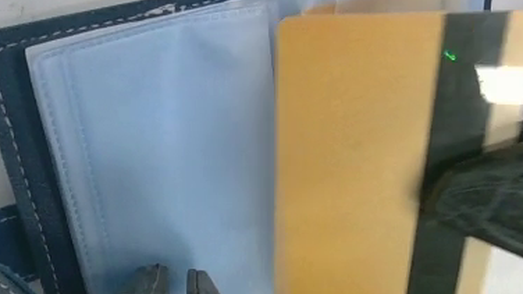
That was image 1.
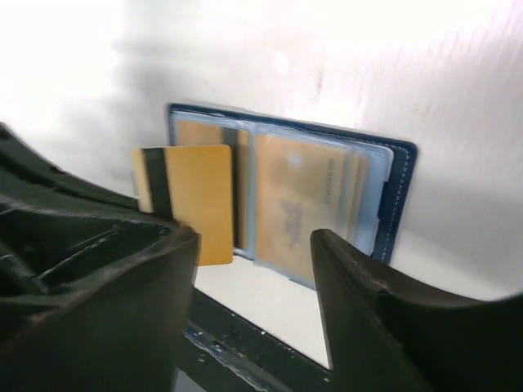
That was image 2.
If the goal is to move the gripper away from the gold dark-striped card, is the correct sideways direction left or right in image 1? left
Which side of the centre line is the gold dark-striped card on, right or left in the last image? left
